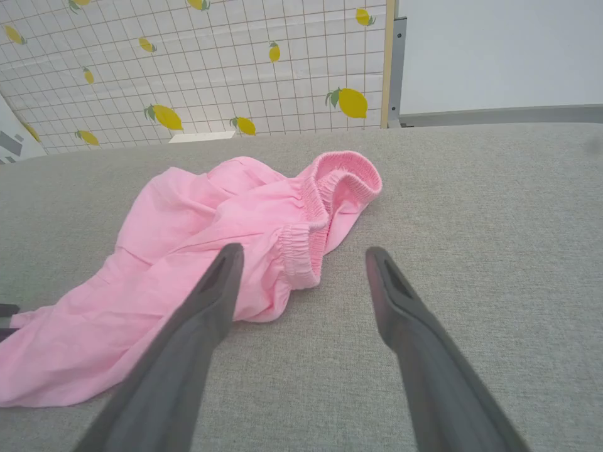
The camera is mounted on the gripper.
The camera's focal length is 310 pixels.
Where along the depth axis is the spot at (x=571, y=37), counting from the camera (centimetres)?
Close to 82.1 centimetres.
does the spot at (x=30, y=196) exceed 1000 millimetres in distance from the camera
No
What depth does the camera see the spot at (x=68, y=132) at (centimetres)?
The spot at (x=68, y=132) sits about 102.4 centimetres away.
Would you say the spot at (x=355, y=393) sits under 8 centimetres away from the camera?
No
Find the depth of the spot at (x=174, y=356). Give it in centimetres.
Looks like 6.5 centimetres.
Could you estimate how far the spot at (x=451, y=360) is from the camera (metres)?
The depth is 0.067 metres.
